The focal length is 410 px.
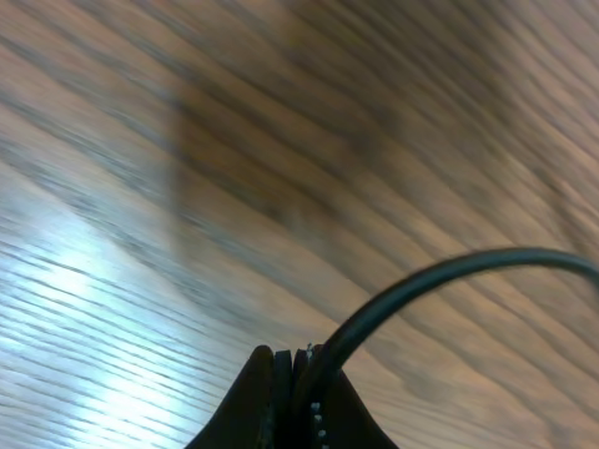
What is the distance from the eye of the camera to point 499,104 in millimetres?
137

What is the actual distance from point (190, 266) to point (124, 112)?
49 millimetres

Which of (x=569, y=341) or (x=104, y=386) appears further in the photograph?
(x=569, y=341)

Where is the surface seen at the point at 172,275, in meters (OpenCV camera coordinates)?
(-0.040, 0.016, 0.126)

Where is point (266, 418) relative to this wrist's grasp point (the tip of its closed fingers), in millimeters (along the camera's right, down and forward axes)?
(-3, -3, -32)

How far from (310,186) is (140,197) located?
0.168 ft

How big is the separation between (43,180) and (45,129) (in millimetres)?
14

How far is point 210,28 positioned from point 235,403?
96 mm

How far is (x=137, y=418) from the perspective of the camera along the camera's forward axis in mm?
135

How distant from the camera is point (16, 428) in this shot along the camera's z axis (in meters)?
0.126

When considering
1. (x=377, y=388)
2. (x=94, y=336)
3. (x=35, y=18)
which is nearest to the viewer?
(x=35, y=18)

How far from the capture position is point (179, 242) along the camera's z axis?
12.4cm

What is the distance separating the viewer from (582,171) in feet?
0.498

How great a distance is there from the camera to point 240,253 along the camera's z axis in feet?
0.423

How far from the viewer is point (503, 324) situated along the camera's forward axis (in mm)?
161

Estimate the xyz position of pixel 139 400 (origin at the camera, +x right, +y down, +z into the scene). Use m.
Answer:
(-0.054, 0.059, 0.134)

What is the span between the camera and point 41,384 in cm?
12.5

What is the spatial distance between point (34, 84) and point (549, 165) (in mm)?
167

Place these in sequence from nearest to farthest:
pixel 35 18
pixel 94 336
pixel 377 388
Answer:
pixel 35 18
pixel 94 336
pixel 377 388

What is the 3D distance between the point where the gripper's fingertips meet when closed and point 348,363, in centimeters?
6.0

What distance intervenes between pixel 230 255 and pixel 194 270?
0.012 metres

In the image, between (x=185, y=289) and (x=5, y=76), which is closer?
(x=5, y=76)

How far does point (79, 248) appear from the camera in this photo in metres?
0.117

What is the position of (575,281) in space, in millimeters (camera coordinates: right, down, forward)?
(112, 23, 164)

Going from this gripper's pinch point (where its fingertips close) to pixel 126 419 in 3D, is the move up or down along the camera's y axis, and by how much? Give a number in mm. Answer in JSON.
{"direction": "down", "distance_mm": 32}

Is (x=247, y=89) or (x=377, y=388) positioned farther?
(x=377, y=388)

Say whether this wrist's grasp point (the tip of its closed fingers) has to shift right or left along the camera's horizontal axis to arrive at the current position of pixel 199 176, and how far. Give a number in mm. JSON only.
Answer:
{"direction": "left", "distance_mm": 27}
